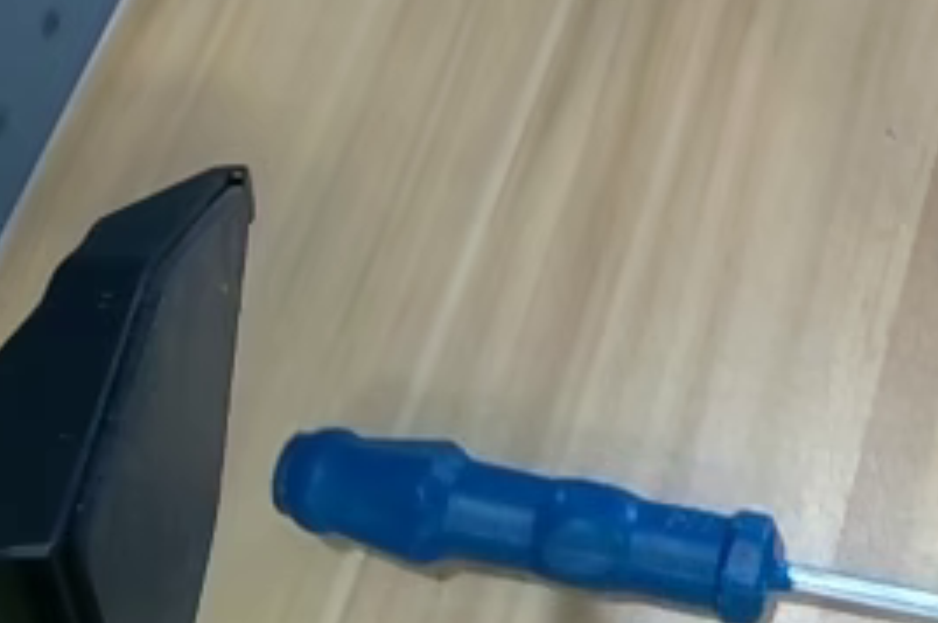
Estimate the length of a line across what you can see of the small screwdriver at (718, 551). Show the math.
Real size ≈ 1.9 cm
Opposite edges: (705, 618), (726, 512)
Size in pixels = √((726 - 705)² + (618 - 512)²) = 108 px
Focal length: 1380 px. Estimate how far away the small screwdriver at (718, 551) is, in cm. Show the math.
Distance = focal length × real size / size in pixels = 1380 × 1.9 / 108 = 24.3 cm
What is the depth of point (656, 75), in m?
0.28
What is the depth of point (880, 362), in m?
0.25
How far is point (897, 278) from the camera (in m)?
0.26
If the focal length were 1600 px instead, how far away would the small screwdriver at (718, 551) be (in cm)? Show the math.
Distance = focal length × real size / size in pixels = 1600 × 1.9 / 108 = 28.1 cm
